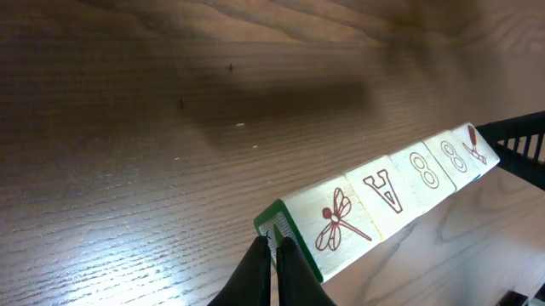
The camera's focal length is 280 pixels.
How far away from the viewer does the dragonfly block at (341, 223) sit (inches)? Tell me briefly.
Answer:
The depth is 3.9 in.
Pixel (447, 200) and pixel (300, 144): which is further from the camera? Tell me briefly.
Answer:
Pixel (447, 200), by depth.
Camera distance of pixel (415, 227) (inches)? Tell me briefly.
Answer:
Roughly 11.5 in.
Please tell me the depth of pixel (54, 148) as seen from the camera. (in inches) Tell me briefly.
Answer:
Looks like 5.0 in.
